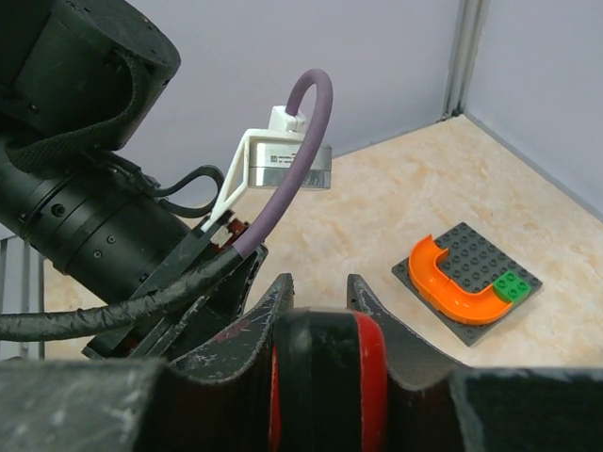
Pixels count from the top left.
depth reading for the spot at pixel x=464, y=188: 590 mm
which nearer the spot at pixel x=239, y=123 or the spot at pixel x=255, y=147: The spot at pixel x=255, y=147
lens-to-spot at pixel x=471, y=191 distance: 585 mm
the spot at pixel x=1, y=129/the spot at pixel x=353, y=265 farther from lens: The spot at pixel x=353, y=265
distance the spot at pixel x=1, y=129 to the spot at pixel x=464, y=188: 550 mm
the spot at pixel x=501, y=244 distance from lens: 516 mm
